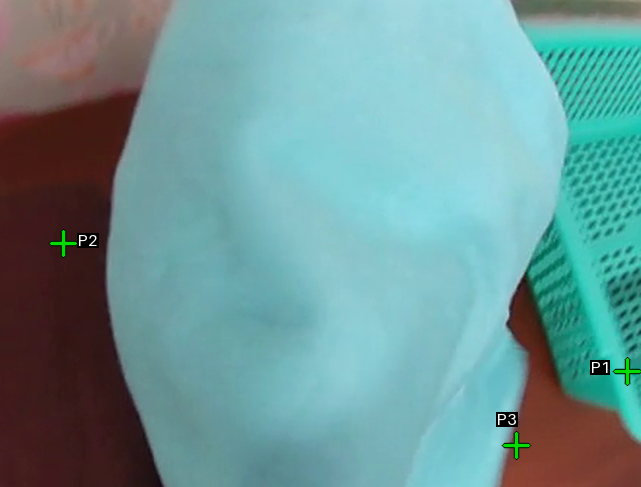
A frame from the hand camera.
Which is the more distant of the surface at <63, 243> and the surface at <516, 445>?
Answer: the surface at <516, 445>
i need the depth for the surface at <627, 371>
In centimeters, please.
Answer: ~28.6 cm
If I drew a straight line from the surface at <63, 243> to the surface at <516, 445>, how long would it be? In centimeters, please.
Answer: ~29.8 cm
